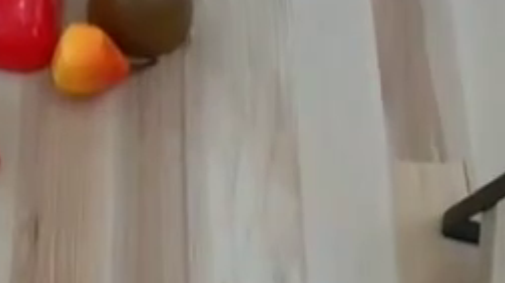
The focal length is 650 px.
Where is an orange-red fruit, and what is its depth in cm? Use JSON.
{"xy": [89, 65], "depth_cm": 28.8}
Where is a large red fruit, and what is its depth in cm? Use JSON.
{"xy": [3, 3], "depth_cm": 29.4}
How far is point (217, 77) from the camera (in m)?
0.32
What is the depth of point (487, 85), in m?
0.33
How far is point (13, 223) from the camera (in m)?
0.29
